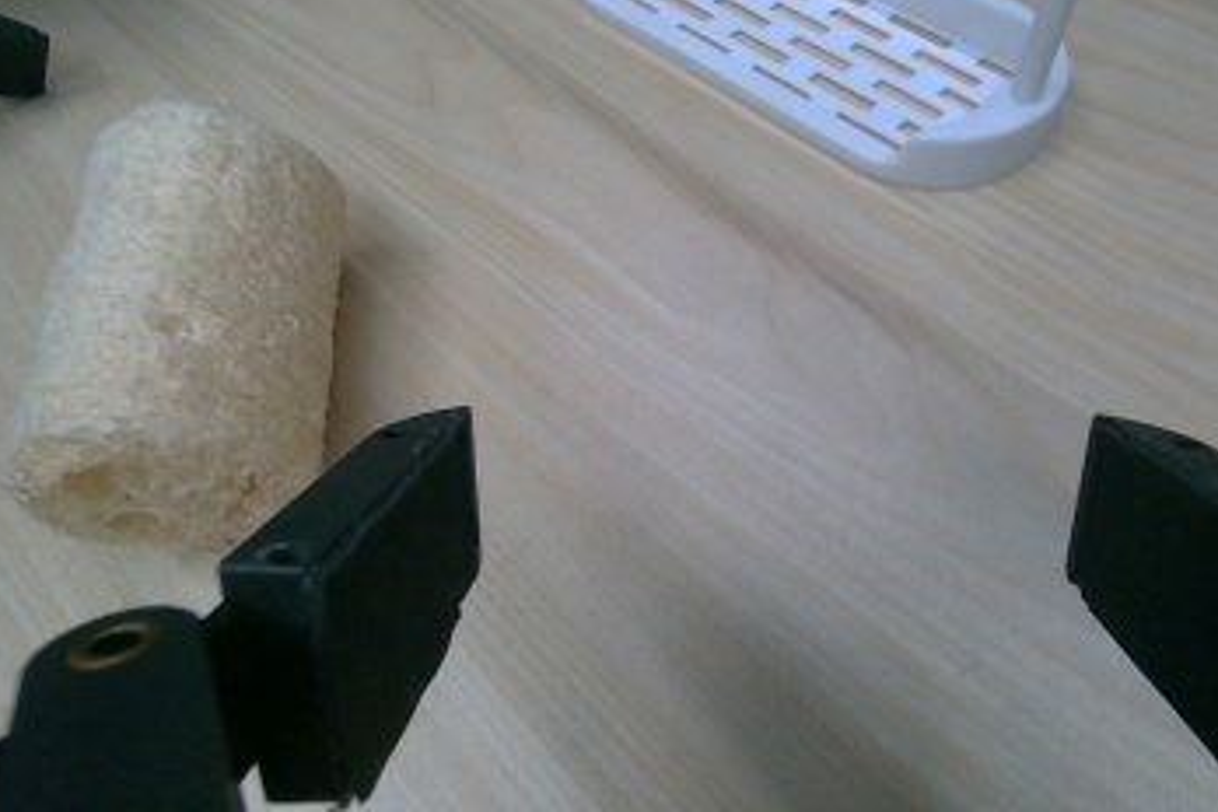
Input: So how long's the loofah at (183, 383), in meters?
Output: About 0.088 m, I think.
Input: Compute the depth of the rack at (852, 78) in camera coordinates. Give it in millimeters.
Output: Somewhere near 217 mm.
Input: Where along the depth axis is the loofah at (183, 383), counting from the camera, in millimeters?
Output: 130 mm from the camera.
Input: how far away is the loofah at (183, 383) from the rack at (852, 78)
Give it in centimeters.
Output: I'd say 18.2 cm.
